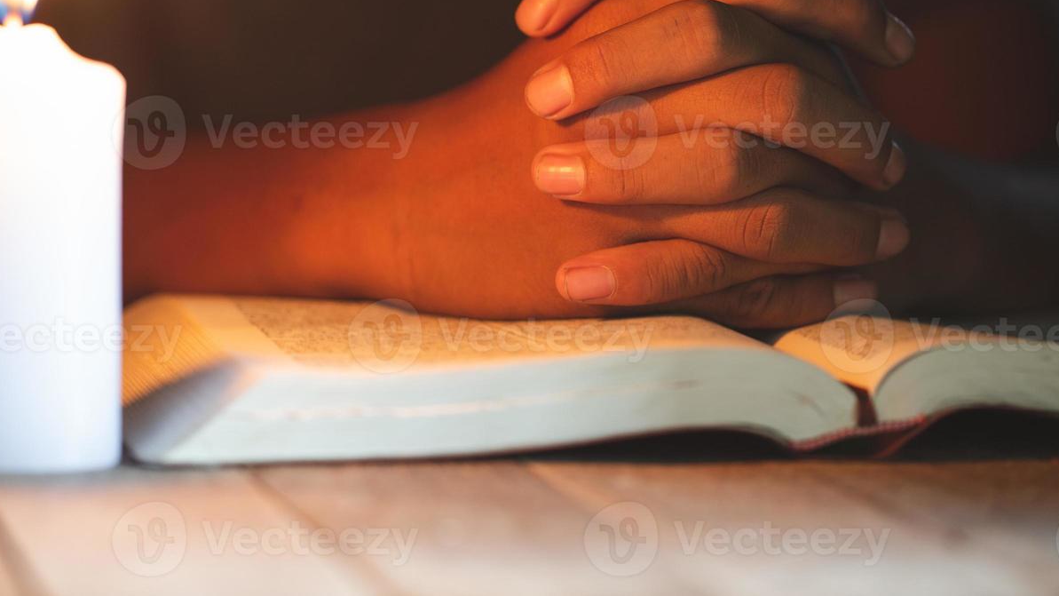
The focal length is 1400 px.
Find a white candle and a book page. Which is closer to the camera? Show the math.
White candle: at (15, 229), depth ~ 29.4 cm
Book page: at (387, 337), depth ~ 34.2 cm
Comparison: 29.4 < 34.2
Answer: white candle
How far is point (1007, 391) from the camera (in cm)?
33.1
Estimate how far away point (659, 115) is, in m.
0.39
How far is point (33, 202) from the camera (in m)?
0.29
